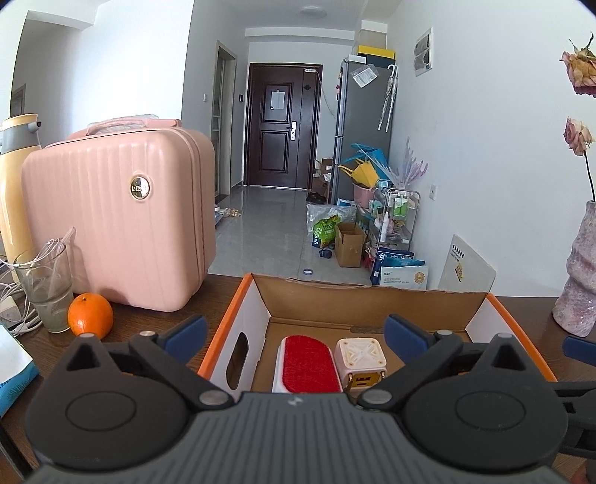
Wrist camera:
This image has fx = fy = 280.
| real distance the surface at x=205, y=156 to the surface at x=288, y=365 | 27 cm |
| farther from viewpoint the surface at x=304, y=364 vs the surface at x=250, y=334 | the surface at x=250, y=334 |
| the surface at x=288, y=365 depth (from camera) | 22 cm |
| the surface at x=430, y=315 depth (from camera) | 33 cm |
| the surface at x=313, y=168 depth (from camera) | 438 cm |
